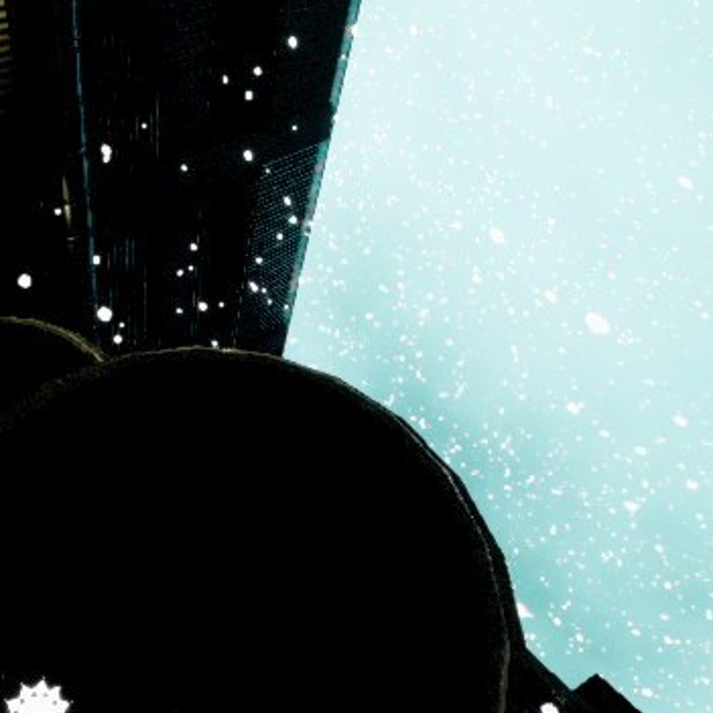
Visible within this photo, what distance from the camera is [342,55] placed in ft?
48.6

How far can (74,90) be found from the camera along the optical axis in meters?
9.09

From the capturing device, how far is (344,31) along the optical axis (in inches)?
612

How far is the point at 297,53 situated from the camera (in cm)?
1473

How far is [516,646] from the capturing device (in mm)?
2246

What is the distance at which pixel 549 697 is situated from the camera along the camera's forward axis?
951cm

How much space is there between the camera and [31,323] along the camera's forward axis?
4.46 meters

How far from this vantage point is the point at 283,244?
19299 millimetres
